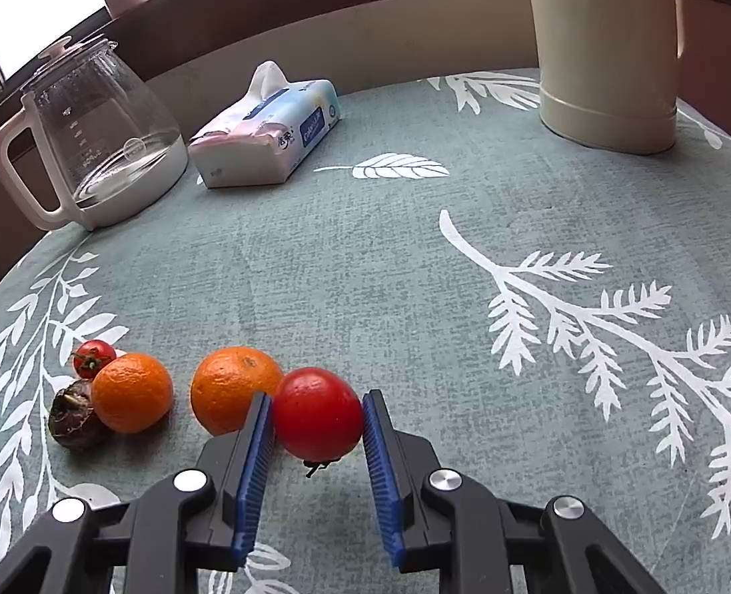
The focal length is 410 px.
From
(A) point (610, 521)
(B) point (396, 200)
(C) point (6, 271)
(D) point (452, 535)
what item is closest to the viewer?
(D) point (452, 535)

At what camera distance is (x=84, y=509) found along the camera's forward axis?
0.056m

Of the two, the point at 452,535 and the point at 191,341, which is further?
the point at 191,341

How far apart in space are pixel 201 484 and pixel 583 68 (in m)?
0.321

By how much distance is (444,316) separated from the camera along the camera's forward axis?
179 millimetres

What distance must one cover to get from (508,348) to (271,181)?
234 millimetres

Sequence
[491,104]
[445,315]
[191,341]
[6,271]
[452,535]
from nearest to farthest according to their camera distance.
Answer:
[452,535]
[445,315]
[191,341]
[491,104]
[6,271]

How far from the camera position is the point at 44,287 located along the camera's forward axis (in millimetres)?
293

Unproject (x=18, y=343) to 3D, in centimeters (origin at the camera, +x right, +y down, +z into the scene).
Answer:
(-27.5, 3.8, 24.0)

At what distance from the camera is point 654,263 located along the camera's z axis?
168mm

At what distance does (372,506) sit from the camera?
0.415ft

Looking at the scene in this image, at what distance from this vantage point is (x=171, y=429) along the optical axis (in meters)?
0.167

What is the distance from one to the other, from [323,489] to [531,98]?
14.75 inches

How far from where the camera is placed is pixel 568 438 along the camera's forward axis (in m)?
0.125

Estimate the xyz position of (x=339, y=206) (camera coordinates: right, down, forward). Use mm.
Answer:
(-16, -57, 255)

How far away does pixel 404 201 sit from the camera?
0.797 feet

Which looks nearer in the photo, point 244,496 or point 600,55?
point 244,496

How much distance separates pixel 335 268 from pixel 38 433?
204mm

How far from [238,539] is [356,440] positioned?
0.055 metres

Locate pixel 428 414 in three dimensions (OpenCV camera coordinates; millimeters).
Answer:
(24, 43, 146)

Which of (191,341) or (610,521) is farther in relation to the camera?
(191,341)

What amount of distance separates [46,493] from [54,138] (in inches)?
13.40

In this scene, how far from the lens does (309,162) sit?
329 mm
